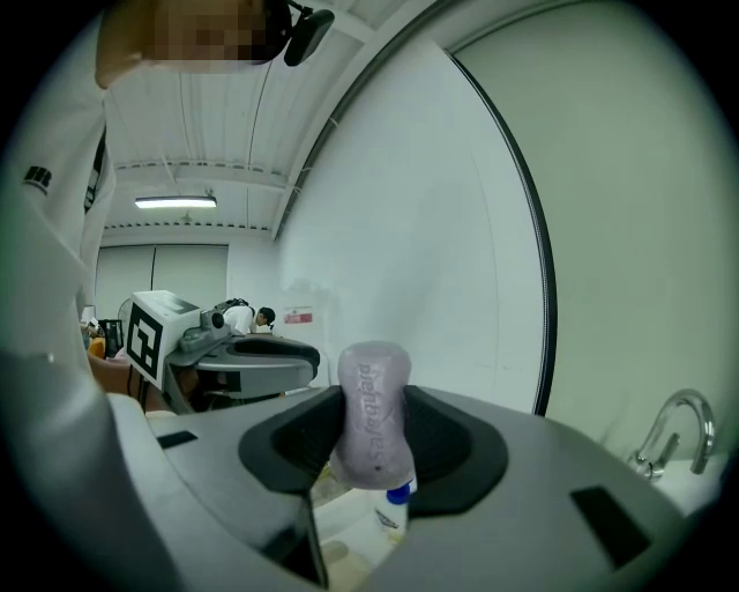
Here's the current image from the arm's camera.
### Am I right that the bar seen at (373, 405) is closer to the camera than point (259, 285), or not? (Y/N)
Y.

